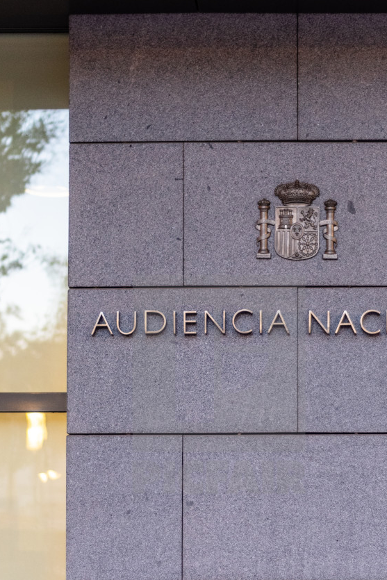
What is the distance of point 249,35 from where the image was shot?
7.88 m

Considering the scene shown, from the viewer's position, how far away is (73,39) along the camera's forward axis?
26.1ft

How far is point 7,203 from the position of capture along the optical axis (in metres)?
8.21

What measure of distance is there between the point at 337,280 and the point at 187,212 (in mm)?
1241

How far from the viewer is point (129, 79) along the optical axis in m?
7.88

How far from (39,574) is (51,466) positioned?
0.83m

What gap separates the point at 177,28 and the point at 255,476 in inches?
137

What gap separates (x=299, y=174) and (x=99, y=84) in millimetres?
1681

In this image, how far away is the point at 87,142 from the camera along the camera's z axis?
7.81m

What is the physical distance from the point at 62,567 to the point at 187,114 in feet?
11.8

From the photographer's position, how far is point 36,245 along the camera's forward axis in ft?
26.9

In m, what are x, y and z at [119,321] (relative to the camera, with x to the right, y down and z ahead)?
(-0.56, 0.24, 7.59)

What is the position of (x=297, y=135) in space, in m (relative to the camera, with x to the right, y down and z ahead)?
(0.79, -1.17, 7.76)

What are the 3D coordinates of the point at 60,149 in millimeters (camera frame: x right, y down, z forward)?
(-1073, -1125, 8253)

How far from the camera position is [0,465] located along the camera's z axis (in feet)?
25.8

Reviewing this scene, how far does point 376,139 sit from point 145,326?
7.42ft

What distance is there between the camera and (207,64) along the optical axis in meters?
7.86

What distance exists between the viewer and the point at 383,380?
24.5ft
